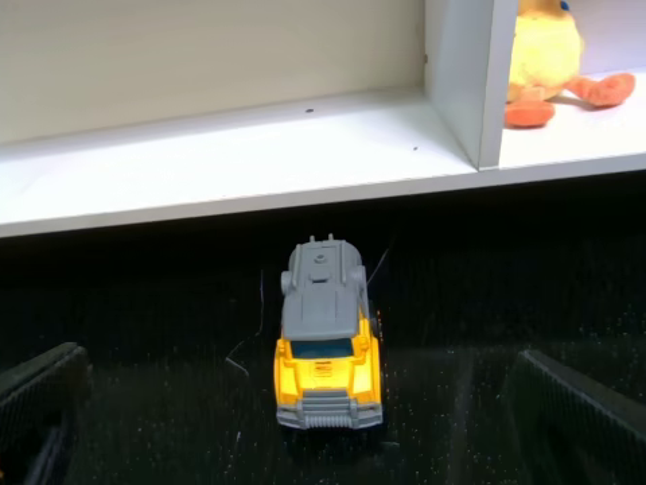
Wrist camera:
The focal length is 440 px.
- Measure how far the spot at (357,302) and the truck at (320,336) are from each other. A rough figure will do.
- 3 centimeters
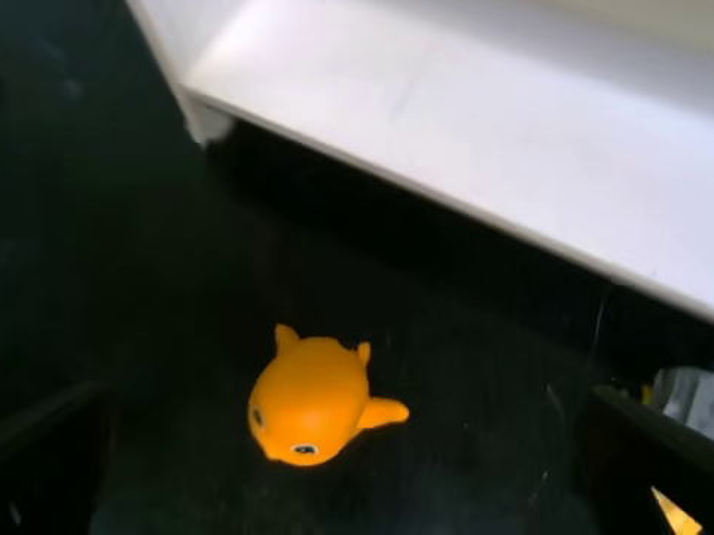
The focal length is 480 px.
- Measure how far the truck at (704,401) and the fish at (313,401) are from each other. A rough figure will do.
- 24 centimeters
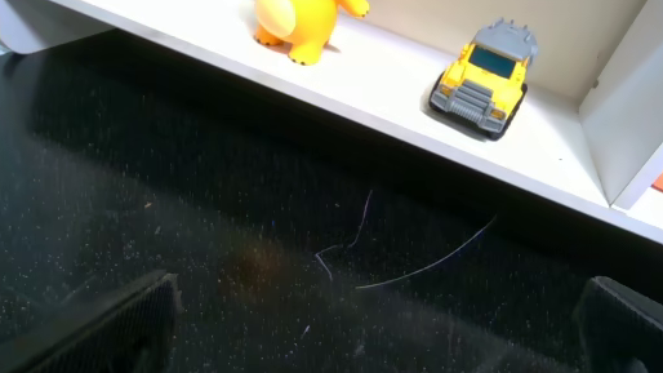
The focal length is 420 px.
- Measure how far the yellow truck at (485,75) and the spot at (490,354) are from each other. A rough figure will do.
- 19 centimeters
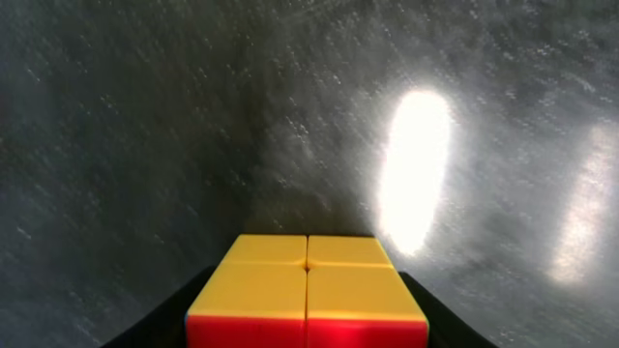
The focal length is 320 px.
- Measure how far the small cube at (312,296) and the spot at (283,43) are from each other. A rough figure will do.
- 8 centimeters
